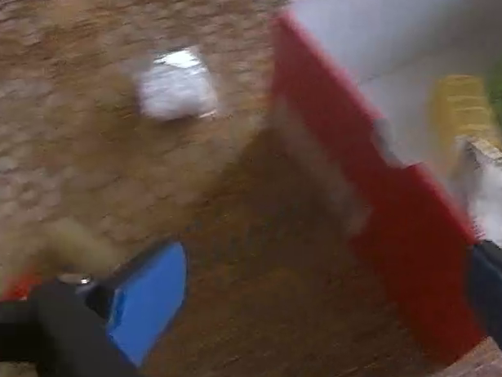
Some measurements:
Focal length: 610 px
From the camera's view, which side of the white crumpled packet at (175, 83) should I push, right or left, to slide it toward the yellow pack? Return JSON. Answer: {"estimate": "left"}
If a divider is placed between the yellow pack and the white crumpled packet at (175, 83), on which side of it in the image does the yellow pack end up, left or right? Return JSON. Answer: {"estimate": "right"}
